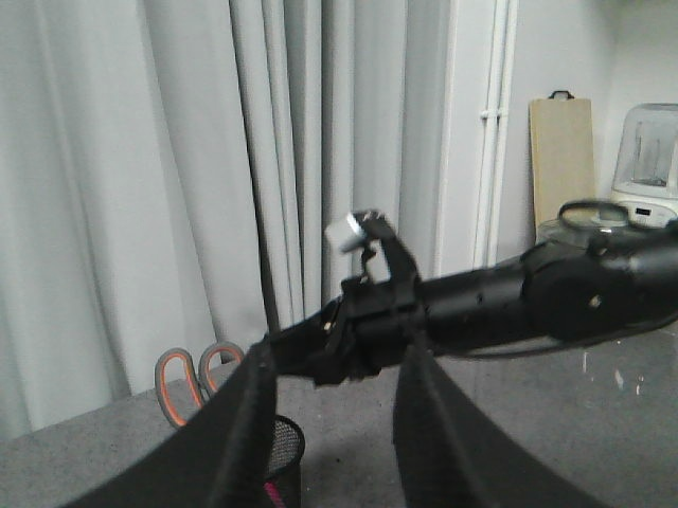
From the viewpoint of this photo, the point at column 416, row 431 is 9.6 cm away.
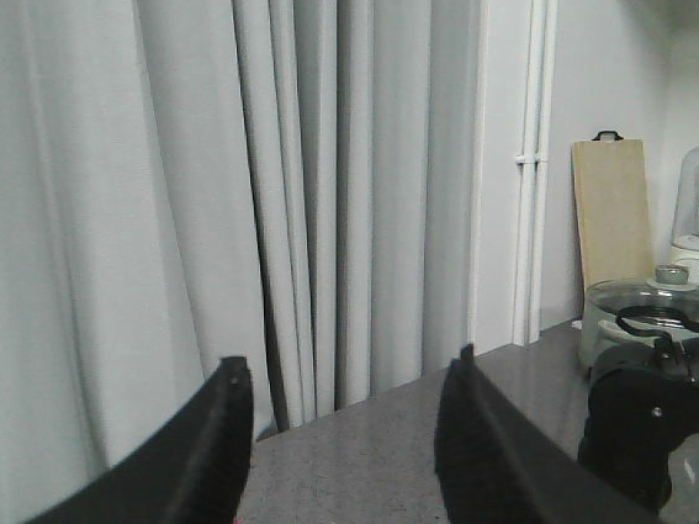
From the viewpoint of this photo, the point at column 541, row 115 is 108.6 cm away.
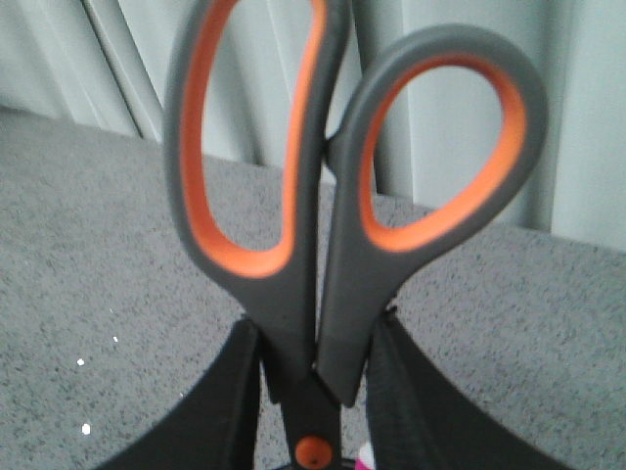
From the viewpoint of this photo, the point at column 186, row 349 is 34.7 cm away.
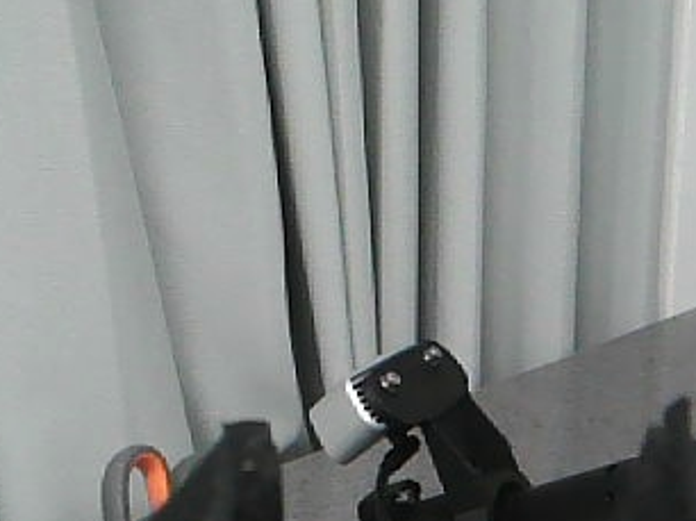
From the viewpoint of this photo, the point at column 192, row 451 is 77.9 cm away.
